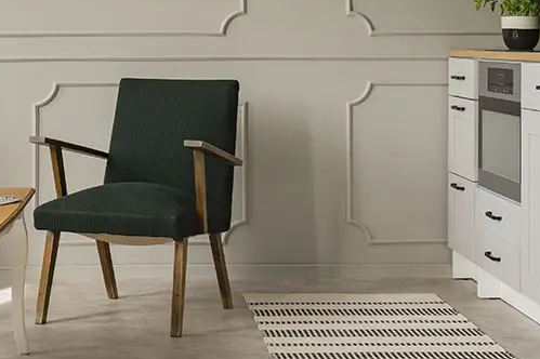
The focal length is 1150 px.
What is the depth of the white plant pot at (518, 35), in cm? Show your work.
Edges: (501, 31), (539, 31)
Real span ≈ 15.3 cm
Span in the image = 539 - 501 = 38 px
Depth = focal length × real span / span in the image = 1150 × 15.3 / 38 = 463.0 cm
